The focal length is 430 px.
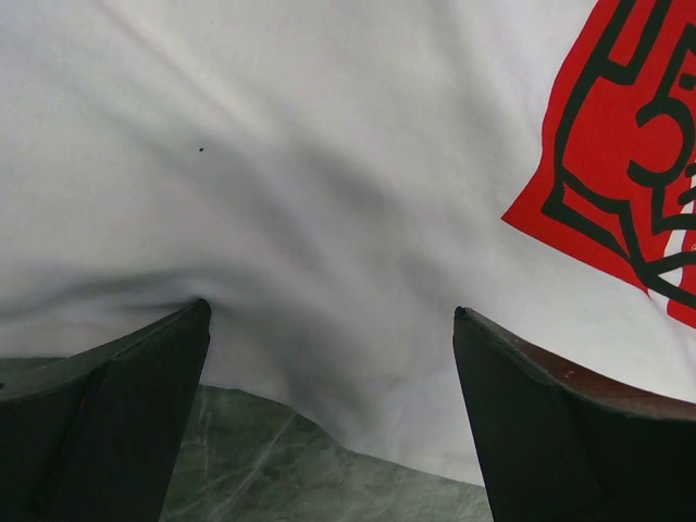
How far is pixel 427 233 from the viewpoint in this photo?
0.170 m

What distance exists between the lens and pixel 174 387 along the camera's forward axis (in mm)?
121

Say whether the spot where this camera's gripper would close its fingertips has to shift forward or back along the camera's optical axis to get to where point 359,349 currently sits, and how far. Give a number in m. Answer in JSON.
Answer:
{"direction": "forward", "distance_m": 0.026}

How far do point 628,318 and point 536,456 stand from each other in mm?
167

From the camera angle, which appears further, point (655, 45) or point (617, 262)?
point (617, 262)

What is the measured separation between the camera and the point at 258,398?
0.168 m

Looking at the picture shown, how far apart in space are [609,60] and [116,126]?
18.8cm

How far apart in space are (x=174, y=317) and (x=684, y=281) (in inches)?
9.58

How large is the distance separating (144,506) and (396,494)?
0.436 feet

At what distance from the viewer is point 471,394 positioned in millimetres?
127

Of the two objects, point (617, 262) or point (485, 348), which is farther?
point (617, 262)

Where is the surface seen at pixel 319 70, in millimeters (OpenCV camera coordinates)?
(-9, -65, 143)

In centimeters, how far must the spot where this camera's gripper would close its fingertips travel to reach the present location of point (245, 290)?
3.2

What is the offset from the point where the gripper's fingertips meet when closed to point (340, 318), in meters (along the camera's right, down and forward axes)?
(0.004, 0.004, 0.019)

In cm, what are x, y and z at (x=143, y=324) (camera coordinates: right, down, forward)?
(-7.1, 2.1, 14.8)

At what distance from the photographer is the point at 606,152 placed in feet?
0.601

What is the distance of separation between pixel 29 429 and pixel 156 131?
3.79 inches

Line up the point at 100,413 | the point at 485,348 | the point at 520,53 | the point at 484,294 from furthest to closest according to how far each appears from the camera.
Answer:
the point at 484,294, the point at 520,53, the point at 485,348, the point at 100,413

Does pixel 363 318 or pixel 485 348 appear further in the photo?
pixel 363 318

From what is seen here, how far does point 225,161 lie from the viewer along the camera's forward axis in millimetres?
142

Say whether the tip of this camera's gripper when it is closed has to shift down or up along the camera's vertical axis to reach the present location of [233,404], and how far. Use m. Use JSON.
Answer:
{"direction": "down", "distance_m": 0.037}

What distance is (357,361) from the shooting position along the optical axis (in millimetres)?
176

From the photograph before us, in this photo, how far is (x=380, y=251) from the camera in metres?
0.166

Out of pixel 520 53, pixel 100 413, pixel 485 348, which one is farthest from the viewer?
pixel 520 53

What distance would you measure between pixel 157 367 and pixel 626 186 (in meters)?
0.204

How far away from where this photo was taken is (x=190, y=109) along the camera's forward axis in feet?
0.443

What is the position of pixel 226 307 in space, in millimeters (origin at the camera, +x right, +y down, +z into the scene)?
(-44, 16, 155)
